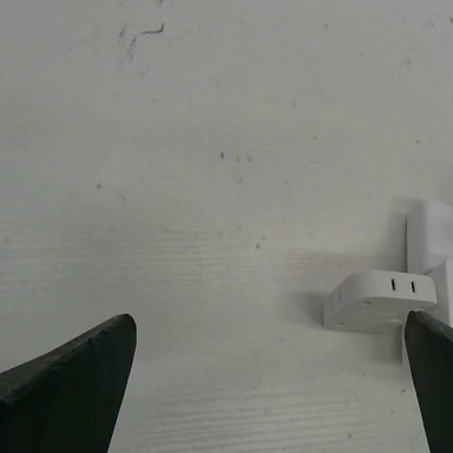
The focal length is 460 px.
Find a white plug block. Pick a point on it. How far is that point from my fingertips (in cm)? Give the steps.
Where the fingertips would meet: at (271, 318), depth ≈ 14.8 cm
White plug block: at (374, 302), depth ≈ 26.1 cm
Ahead = object depth - fingertip depth = 26.1 - 14.8 = 11.3 cm
Right of the fingertips ≈ 5.2 cm
Down from the fingertips ≈ 1.0 cm
Total distance = sqrt(ahead^2 + right^2 + down^2) = sqrt(11.3^2 + 5.2^2 + 1.0^2) = 12.5 cm
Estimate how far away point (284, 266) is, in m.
0.303
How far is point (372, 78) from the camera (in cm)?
35.3
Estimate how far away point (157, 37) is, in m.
0.293
